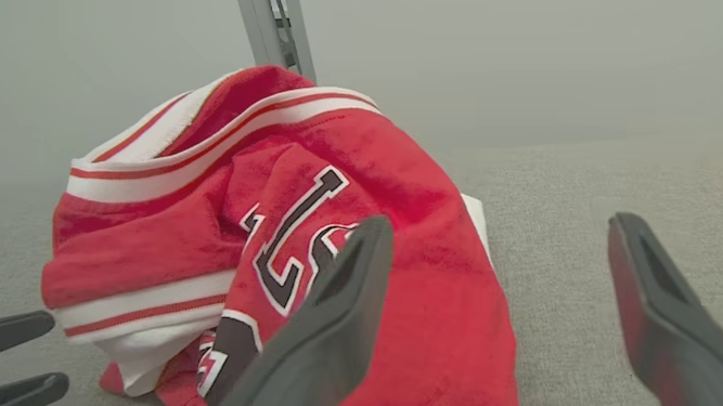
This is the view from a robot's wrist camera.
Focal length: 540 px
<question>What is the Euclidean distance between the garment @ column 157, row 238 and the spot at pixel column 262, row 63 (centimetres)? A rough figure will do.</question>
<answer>Approximately 57 cm</answer>
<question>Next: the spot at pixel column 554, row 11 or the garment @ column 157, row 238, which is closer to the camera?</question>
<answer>The garment @ column 157, row 238</answer>
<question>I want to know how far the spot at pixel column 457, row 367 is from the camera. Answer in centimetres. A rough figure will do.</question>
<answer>Approximately 18 cm</answer>
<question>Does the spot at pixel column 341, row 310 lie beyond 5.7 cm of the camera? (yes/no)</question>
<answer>Yes</answer>
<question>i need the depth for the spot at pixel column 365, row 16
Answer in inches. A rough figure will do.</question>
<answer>Approximately 28 in</answer>
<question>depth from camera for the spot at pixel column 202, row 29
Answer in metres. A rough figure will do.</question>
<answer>Approximately 0.75 m</answer>
